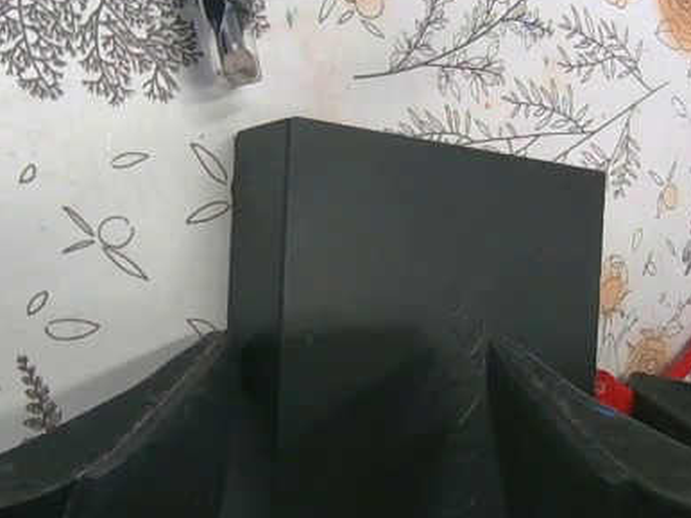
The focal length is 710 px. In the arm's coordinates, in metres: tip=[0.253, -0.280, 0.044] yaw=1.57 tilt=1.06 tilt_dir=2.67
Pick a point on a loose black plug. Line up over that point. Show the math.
Loose black plug: pixel (221, 4)
Going straight down, the gripper lands at: (364, 353)
Error right in the image ≈ -0.030 m
Error up in the image ≈ 0.070 m
Image right, in the arm's axes = (cos(yaw), sin(yaw)) = (cos(1.57), sin(1.57)) = (0.001, 1.000)
Image up, in the arm's axes = (-sin(yaw), cos(yaw)) = (-1.000, 0.001)
Move = error right * image right + error up * image up = -0.030 * (0.001, 1.000) + 0.070 * (-1.000, 0.001) = (-0.070, -0.030) m
Target = tip + move = (0.253, -0.280) + (-0.070, -0.030) = (0.183, -0.310) m
Distance to move = sqrt((-0.070)^2 + (-0.030)^2) = 0.076 m
Lined up before the move (within 0.02 m)? 0.076 >= 0.02, so no
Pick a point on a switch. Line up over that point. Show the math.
Switch: pixel (412, 300)
Going straight down, the gripper lands at: (364, 353)
Error right in the image ≈ 0.009 m
Error up in the image ≈ 0.012 m
Image right, in the arm's axes = (cos(yaw), sin(yaw)) = (cos(1.57), sin(1.57)) = (0.001, 1.000)
Image up, in the arm's axes = (-sin(yaw), cos(yaw)) = (-1.000, 0.001)
Move = error right * image right + error up * image up = 0.009 * (0.001, 1.000) + 0.012 * (-1.000, 0.001) = (-0.012, 0.009) m
Target = tip + move = (0.253, -0.280) + (-0.012, 0.009) = (0.241, -0.271) m
Distance to move = sqrt((-0.012)^2 + 0.009^2) = 0.015 m
Lined up before the move (within 0.02 m)? 0.015 < 0.02, so yes
